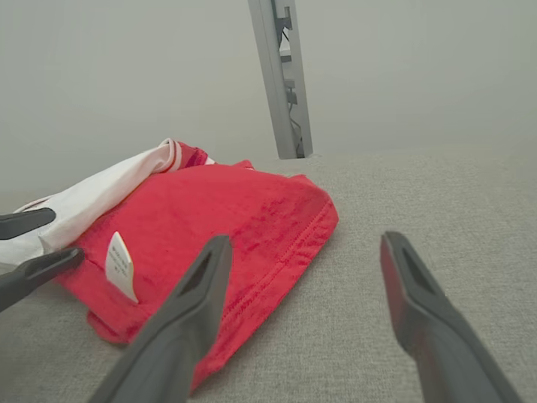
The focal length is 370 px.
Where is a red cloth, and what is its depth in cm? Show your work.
Location: (196, 203)
Edges: (115, 341), (266, 173)
Span in the image = √((266 − 115)² + (341 − 173)²) = 226 px
Physical span ≈ 13.1 cm
Depth = focal length × physical span / span in the image = 370 × 13.1 / 226 = 21.4 cm
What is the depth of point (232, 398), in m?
0.18
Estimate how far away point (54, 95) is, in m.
0.69
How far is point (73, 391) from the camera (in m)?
0.19
